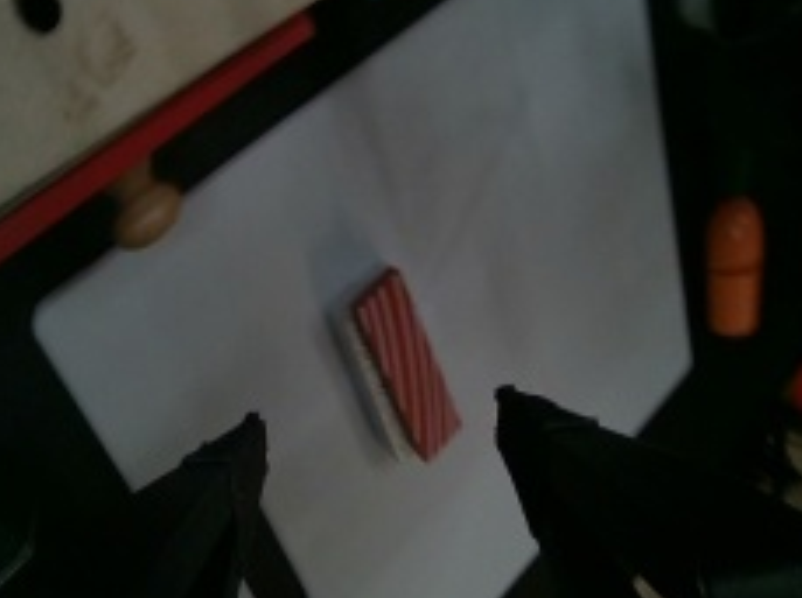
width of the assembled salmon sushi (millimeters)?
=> 36
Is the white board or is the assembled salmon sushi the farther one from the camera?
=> white board
